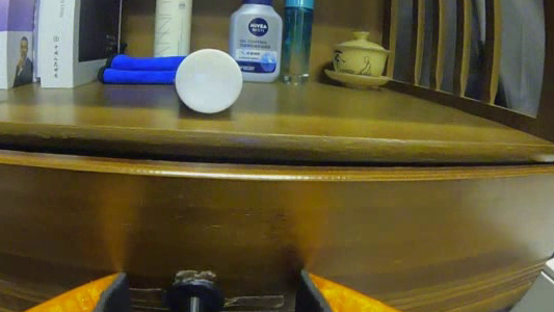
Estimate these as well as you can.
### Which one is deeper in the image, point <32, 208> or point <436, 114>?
point <436, 114>

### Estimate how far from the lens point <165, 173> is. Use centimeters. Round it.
12 centimeters

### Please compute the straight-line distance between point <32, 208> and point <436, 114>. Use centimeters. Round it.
29 centimeters

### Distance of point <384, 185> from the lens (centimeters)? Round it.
14 centimeters

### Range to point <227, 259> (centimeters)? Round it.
14 centimeters

